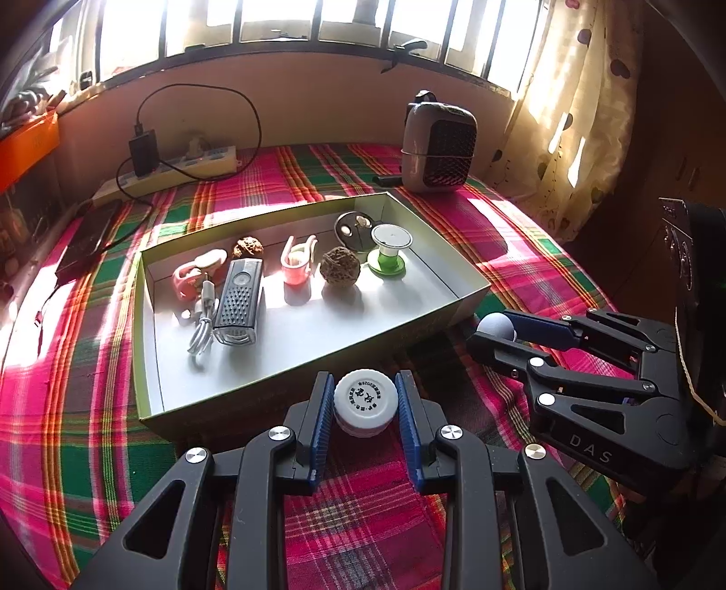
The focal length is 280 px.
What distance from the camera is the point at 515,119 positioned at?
0.547 meters

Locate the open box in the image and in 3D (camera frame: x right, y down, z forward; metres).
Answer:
[468,300], at (0.074, -0.006, 0.189)

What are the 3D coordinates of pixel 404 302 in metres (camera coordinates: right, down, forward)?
(0.033, -0.005, 0.220)

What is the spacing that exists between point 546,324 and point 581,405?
0.254 ft

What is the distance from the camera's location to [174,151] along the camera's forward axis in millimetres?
369

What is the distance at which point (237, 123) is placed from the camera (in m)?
0.391

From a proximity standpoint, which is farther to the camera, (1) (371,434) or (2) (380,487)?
(2) (380,487)

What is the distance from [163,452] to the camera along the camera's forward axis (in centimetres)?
11.6

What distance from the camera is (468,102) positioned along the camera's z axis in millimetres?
500

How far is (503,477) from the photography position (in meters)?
0.062

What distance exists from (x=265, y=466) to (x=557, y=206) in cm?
89.7

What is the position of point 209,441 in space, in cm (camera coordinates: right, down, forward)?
(-8.7, 7.6, 12.9)

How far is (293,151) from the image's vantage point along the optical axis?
440 mm

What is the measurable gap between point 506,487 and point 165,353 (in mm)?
203

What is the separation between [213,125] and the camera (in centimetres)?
37.3

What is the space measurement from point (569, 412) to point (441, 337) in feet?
0.409

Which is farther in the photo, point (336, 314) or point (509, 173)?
point (509, 173)

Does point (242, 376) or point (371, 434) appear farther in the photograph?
point (242, 376)
